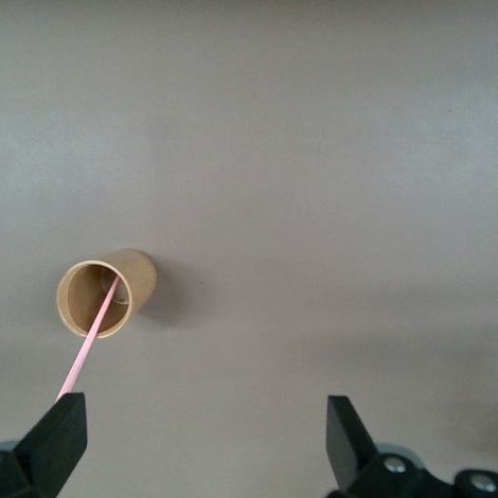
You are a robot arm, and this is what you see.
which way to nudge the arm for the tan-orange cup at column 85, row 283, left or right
left
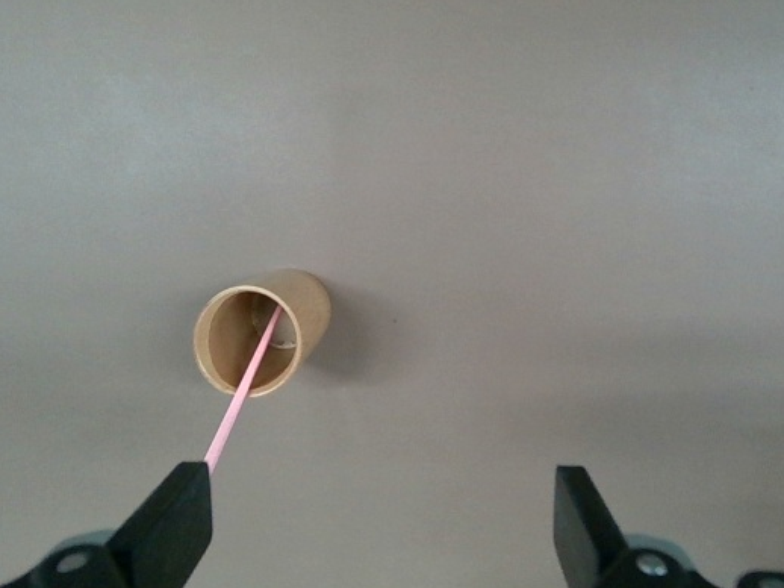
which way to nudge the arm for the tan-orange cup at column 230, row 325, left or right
left
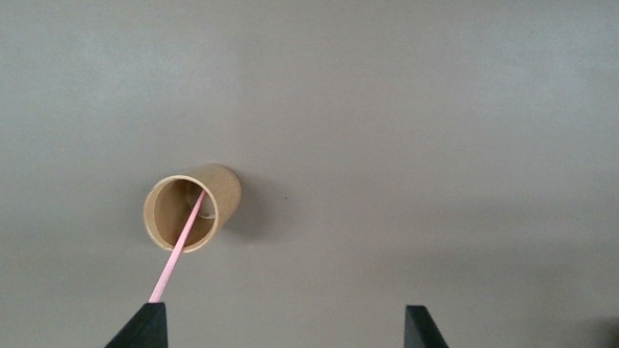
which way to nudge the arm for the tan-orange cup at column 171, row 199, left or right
left
